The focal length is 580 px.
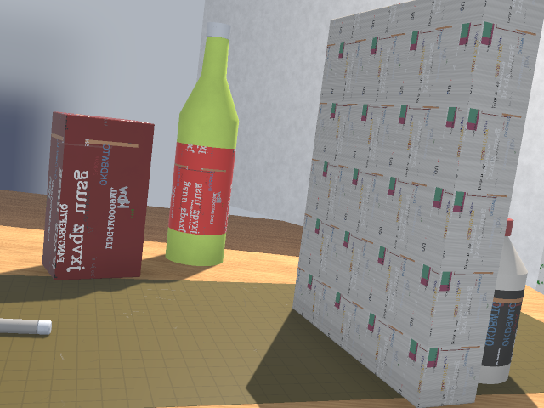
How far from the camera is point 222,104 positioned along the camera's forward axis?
0.718 metres

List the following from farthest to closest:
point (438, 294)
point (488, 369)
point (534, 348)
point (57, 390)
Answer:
point (534, 348)
point (488, 369)
point (438, 294)
point (57, 390)

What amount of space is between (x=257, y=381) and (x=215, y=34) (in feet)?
1.471

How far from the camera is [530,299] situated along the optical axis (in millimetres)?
773

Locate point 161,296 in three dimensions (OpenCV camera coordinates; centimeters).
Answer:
(-11.3, 9.4, 59.7)

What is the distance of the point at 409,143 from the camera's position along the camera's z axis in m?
0.442

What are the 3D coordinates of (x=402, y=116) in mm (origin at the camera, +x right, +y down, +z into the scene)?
(101, -68, 452)

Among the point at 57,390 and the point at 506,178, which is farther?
the point at 506,178

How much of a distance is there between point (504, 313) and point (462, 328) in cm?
7.0

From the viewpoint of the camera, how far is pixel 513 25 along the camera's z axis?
15.32 inches

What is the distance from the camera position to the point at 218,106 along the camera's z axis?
714mm

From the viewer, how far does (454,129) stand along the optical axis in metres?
0.397

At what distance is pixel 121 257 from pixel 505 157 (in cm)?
41.0

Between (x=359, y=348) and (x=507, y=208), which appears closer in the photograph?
(x=507, y=208)

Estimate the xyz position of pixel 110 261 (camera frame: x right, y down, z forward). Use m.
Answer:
(-0.175, 0.062, 0.632)

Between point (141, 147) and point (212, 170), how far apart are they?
11.6 cm

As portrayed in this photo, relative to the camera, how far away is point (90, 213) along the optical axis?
0.611 m

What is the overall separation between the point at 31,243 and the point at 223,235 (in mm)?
243

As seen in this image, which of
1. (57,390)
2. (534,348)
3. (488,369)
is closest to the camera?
(57,390)

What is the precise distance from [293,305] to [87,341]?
0.222 meters

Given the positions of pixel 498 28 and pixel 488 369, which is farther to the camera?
pixel 488 369

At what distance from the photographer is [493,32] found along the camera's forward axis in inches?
15.11

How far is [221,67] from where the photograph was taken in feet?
2.377
